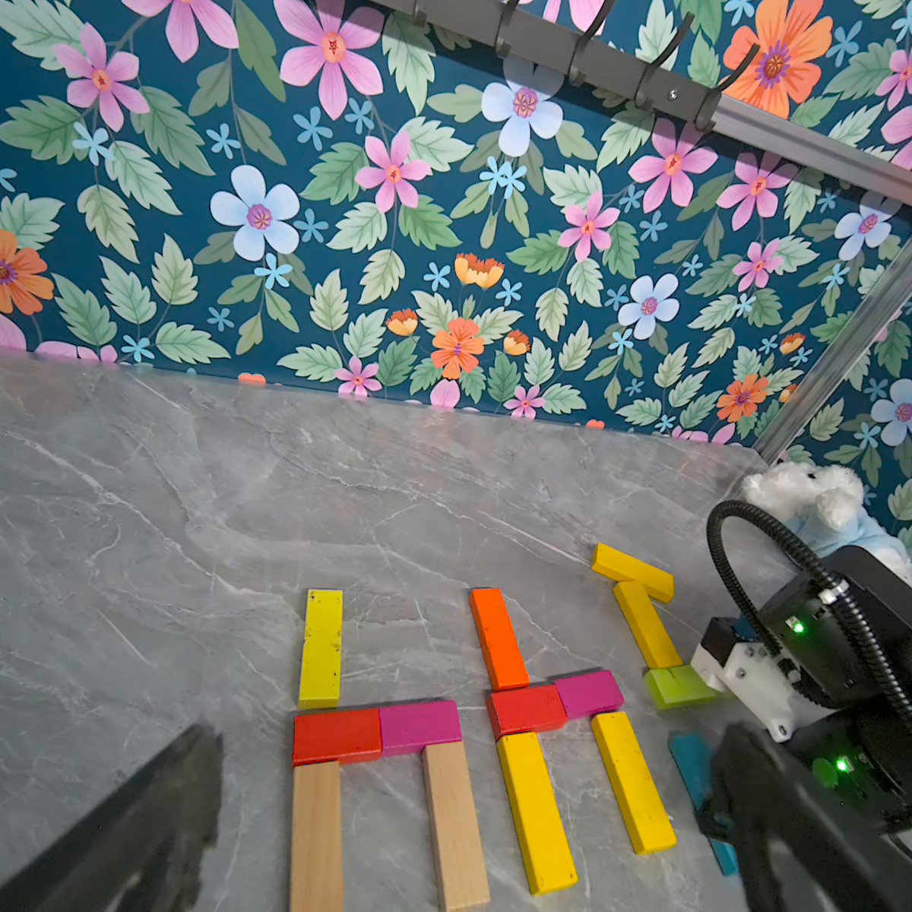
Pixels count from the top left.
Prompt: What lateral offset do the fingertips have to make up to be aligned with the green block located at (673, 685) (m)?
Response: My estimate is 0.179 meters to the right.

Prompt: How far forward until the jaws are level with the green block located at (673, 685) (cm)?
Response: 26.8 centimeters more.

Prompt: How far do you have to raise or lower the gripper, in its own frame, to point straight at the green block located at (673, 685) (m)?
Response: It's 0.299 meters down in the gripper's frame.

